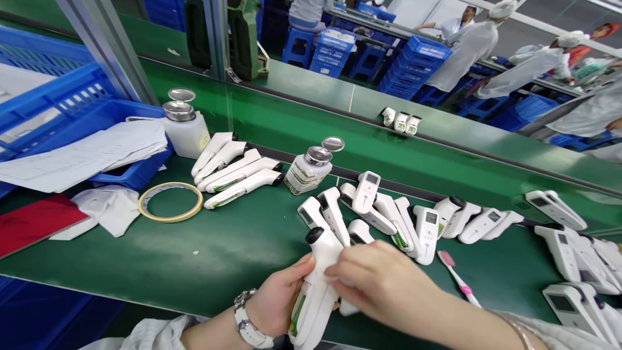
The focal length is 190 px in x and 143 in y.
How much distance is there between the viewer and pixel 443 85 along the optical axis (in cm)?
262.3

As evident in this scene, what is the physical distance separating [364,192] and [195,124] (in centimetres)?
32.2

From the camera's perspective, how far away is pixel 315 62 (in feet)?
7.586

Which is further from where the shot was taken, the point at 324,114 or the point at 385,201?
the point at 324,114

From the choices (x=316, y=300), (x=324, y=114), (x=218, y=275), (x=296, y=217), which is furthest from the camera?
(x=324, y=114)

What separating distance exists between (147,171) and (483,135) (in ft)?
5.149

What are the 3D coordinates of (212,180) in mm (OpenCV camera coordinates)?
(-166, 11, 301)

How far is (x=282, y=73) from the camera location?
80.2 cm

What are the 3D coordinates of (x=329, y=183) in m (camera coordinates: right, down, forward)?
(0.039, 0.026, 0.404)

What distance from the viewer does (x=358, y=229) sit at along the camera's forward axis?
0.313 meters

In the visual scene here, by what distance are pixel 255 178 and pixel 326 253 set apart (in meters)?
0.199

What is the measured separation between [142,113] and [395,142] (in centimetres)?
67.8

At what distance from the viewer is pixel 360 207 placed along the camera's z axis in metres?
0.322

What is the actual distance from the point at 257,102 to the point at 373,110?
0.432 m

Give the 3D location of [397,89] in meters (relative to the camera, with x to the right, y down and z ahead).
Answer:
(1.054, -1.382, 2.551)

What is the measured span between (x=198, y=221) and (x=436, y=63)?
9.315 ft

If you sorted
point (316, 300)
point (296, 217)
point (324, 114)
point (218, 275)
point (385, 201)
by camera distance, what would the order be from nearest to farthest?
point (316, 300), point (218, 275), point (296, 217), point (385, 201), point (324, 114)

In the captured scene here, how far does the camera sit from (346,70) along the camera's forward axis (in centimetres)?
299.6

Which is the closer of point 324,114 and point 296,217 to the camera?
point 296,217

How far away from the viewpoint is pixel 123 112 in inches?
13.24

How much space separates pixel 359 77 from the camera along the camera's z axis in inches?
116.72

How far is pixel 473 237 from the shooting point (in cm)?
40.1

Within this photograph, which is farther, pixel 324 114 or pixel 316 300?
pixel 324 114
